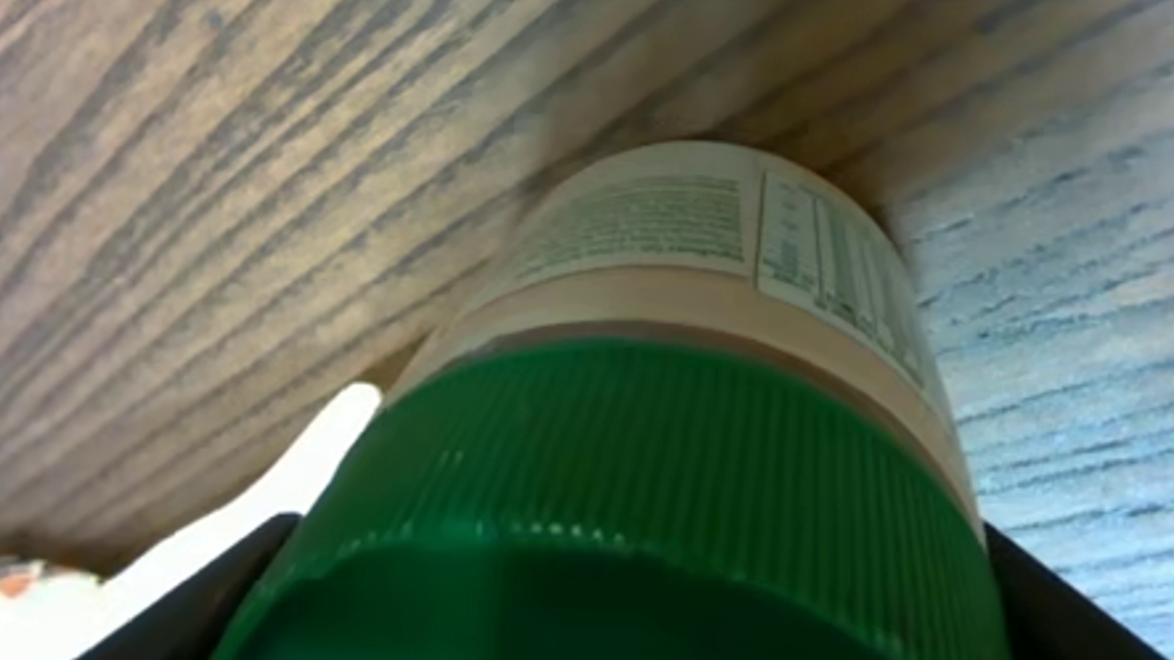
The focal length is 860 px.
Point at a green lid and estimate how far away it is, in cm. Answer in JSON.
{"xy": [621, 542], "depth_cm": 5.5}
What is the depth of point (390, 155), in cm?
14.7
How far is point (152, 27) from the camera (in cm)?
15.1
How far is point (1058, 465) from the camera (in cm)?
13.5
